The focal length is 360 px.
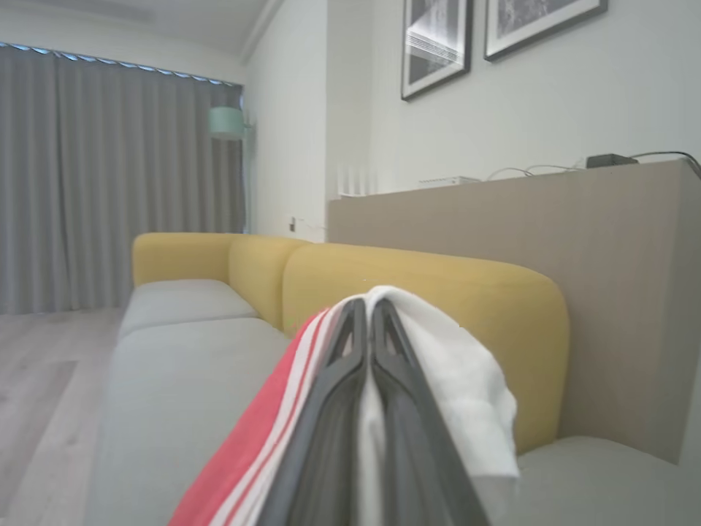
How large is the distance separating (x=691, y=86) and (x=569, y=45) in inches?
14.70

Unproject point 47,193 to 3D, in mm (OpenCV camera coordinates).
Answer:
(-2457, -566, 2934)

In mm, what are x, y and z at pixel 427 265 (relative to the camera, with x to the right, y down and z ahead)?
(182, 6, 837)

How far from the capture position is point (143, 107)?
126.41 inches

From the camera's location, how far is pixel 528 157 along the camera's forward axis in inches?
45.85

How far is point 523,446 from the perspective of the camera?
0.689m

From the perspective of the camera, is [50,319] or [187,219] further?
[187,219]

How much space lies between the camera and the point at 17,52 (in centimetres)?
277.7

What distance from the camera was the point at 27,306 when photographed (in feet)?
9.596

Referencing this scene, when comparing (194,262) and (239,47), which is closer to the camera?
(194,262)

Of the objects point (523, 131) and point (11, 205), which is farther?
point (11, 205)

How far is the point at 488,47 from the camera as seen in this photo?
126.0cm

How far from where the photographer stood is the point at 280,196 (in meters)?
2.583

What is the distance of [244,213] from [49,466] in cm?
285.0

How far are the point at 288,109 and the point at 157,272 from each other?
57.04 inches

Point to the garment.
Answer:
[461,365]

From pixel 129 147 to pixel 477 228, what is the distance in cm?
327.6

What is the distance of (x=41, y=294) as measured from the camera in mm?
2967
